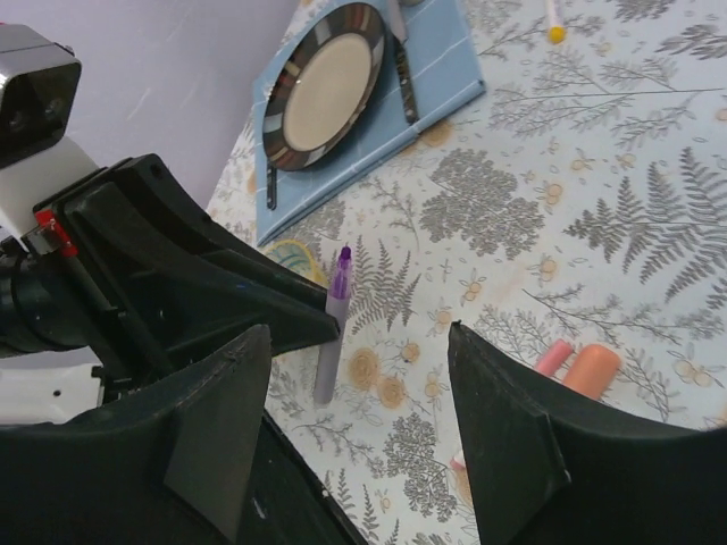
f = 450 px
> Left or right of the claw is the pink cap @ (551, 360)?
right
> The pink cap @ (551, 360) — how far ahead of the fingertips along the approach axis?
0.070 metres
